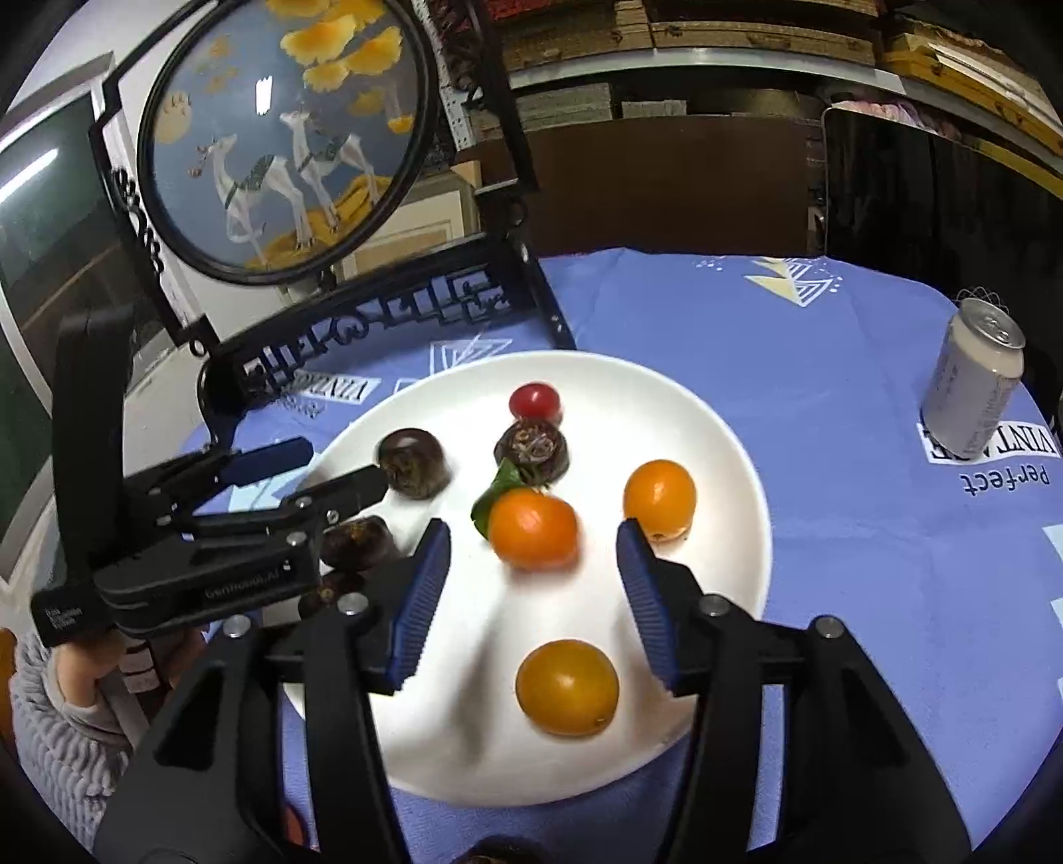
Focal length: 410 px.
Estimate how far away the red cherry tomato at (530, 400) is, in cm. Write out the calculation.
Actual size ≈ 3.1 cm
Edges: (510, 399), (560, 403)
Size in the image = √((560 − 510)² + (403 − 399)²) = 50 px
Distance = focal length × actual size ÷ size in the image = 410 × 3.1 ÷ 50 = 25.4 cm
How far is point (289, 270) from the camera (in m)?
0.303
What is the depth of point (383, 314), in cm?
35.3
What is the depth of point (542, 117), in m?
0.835
